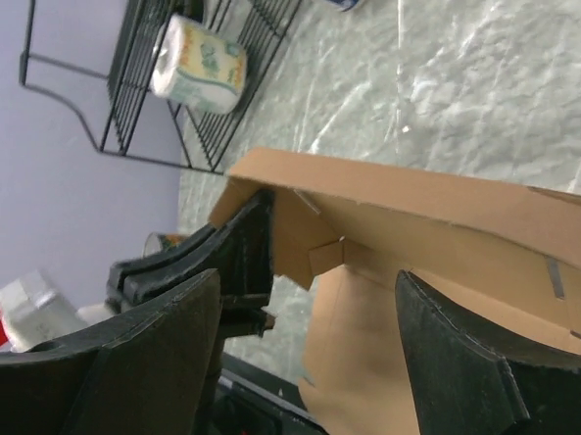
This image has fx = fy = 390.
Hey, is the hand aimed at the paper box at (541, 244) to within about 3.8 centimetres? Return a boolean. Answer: False
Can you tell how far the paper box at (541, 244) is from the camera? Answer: ~13.6 centimetres.
